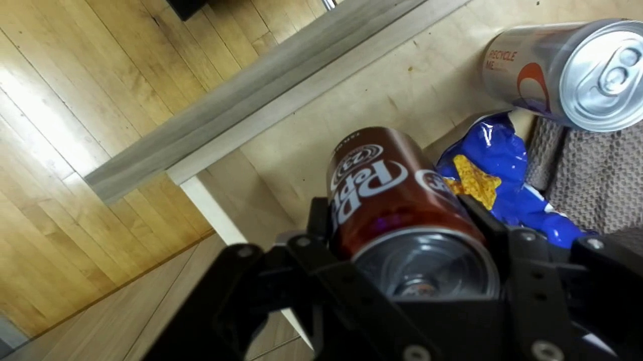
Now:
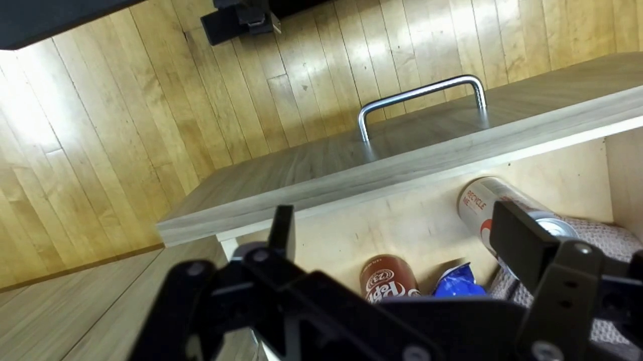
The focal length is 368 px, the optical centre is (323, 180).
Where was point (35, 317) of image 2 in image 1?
[92, 336]
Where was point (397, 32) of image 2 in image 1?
out of view
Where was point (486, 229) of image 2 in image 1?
[527, 79]
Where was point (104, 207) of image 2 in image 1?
[132, 218]
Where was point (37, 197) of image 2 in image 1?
[68, 225]
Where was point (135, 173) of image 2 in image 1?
hidden
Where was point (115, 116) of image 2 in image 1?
[113, 125]
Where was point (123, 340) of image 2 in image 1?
hidden
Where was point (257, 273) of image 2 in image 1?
on the gripper
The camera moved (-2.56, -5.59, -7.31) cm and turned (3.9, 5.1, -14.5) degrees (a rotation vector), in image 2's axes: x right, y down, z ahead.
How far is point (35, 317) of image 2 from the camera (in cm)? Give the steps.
Same point in image 1: (92, 336)
Lens distortion: small
With the camera's turn undone = (92, 336) rotated by (-3.9, -5.1, 14.5) degrees = (-3, 304)
Disparity in x = -3 - 35 = -38 px
Pixels from centre = -3 - 323 = -326 px
Depth = (focal length * move right - pixels from centre * move ahead) / disparity = (368 * (-2.56) - (-326) * (-7.31)) / (-38) = (-942.08 - 2383.06) / (-38) = -3325.14 / (-38) = 87.5 cm
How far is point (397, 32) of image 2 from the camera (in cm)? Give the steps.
Same point in image 1: out of view, so can't triangulate
Estimated depth ~ 99.8 cm
